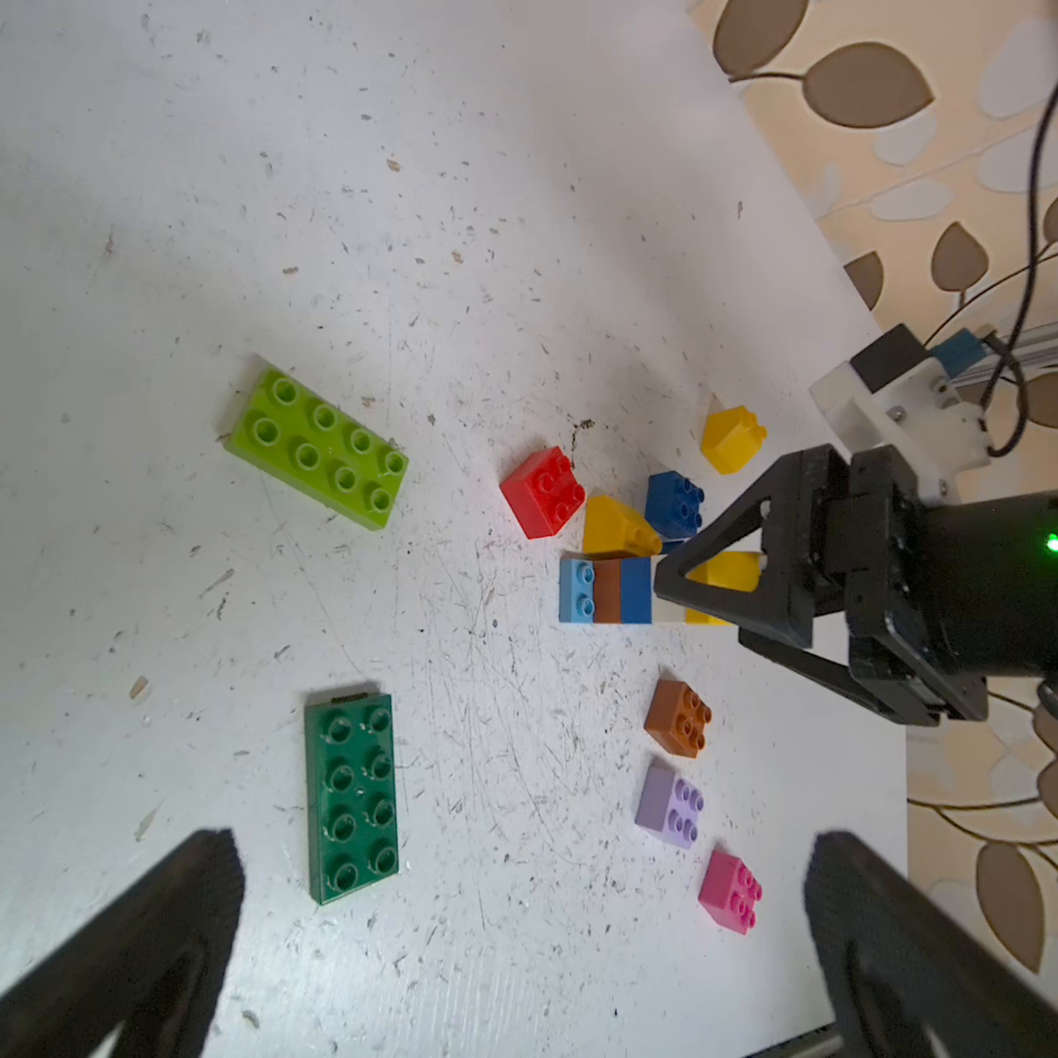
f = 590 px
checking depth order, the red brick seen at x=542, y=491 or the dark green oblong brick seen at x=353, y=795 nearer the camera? dark green oblong brick
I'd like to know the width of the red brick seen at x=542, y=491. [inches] 1.4
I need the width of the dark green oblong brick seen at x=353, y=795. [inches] 1.3
